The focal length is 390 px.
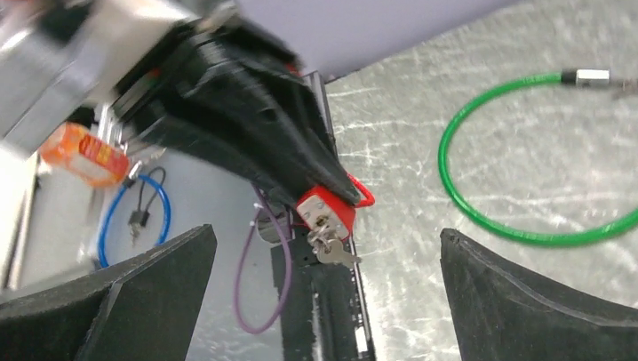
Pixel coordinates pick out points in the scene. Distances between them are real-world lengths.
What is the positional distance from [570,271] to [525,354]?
1.416ft

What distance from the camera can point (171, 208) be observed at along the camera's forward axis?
760mm

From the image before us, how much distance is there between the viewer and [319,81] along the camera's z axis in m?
0.76

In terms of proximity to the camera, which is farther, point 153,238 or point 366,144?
point 153,238

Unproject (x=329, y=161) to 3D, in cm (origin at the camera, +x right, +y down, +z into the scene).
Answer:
(0.6, -1.1, 23.4)

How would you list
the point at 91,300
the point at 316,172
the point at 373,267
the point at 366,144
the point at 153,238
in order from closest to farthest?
the point at 91,300
the point at 316,172
the point at 373,267
the point at 366,144
the point at 153,238

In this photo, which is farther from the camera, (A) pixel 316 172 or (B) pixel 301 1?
(B) pixel 301 1

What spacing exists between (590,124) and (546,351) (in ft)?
1.78

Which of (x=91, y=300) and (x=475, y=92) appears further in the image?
(x=475, y=92)

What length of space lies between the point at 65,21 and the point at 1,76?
25 millimetres

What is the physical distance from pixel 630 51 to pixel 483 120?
21.9 centimetres

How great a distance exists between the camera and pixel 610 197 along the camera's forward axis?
44.3 centimetres

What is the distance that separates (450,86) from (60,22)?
0.59 m

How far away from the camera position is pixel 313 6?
0.66 metres

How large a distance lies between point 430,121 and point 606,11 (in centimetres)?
31.3

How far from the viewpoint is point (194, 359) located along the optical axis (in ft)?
1.90

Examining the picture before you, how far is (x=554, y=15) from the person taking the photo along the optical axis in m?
0.60

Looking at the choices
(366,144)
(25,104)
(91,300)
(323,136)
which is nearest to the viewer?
(91,300)

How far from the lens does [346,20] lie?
686 mm

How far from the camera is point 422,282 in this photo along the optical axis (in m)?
0.49

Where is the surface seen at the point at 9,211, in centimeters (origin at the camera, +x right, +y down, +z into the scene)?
(-197.2, 19.6, 253.6)

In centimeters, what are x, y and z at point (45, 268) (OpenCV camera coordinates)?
(-151.1, 49.0, 218.7)

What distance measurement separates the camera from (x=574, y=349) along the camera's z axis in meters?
0.06
